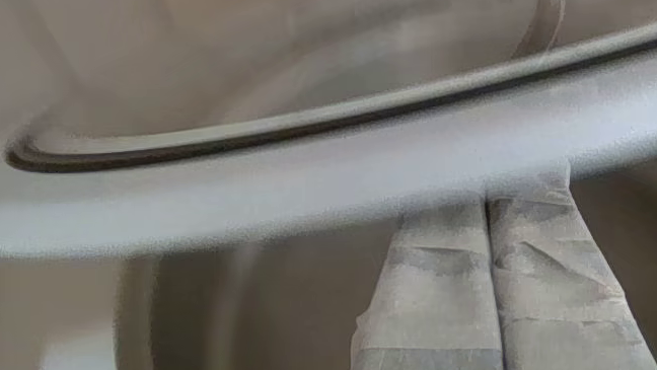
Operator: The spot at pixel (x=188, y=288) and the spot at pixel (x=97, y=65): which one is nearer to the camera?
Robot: Should be the spot at pixel (x=188, y=288).
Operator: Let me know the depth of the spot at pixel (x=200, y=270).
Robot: Its depth is about 35.1 cm.
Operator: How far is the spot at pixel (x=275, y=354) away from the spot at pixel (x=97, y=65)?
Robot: About 24.0 cm, straight-line.
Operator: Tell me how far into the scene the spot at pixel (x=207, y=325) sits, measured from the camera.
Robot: 34.8 cm.
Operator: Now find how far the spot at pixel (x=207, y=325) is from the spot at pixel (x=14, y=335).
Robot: About 17.5 cm.
